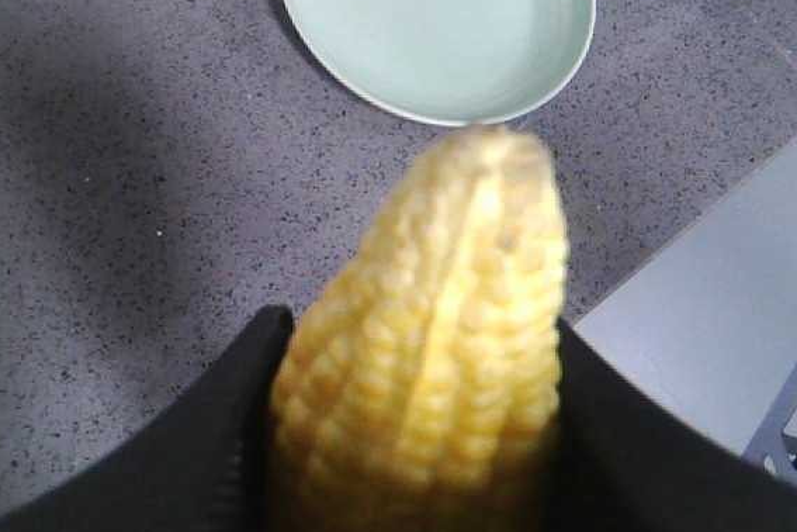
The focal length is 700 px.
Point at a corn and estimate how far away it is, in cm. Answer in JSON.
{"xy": [416, 400], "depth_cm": 8.3}
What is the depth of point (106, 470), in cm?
7.2
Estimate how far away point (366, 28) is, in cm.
41.6
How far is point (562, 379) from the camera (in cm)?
9.3
